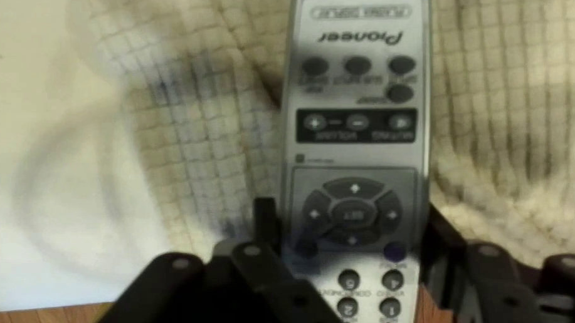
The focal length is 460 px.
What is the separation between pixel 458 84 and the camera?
0.16 m

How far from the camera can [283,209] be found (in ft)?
0.49

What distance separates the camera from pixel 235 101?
0.15 metres

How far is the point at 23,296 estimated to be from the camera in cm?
20.7

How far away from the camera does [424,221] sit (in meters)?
0.15

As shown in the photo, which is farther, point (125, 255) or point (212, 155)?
point (125, 255)

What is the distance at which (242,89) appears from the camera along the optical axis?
152 millimetres

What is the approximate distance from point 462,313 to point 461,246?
0.02m

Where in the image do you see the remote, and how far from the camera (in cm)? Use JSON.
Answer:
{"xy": [358, 153], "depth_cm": 14.6}

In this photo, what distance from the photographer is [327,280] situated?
0.15 meters

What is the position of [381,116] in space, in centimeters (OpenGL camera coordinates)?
(2.9, 1.4, -14.5)

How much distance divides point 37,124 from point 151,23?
58 mm

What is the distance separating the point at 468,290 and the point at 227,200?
8.7 cm

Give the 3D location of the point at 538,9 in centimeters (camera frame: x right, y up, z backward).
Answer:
(8.2, 5.0, -16.0)

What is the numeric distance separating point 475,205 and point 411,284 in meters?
0.04

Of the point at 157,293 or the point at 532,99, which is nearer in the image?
the point at 157,293

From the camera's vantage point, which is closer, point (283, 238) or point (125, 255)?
point (283, 238)

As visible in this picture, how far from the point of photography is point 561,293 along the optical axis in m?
0.12
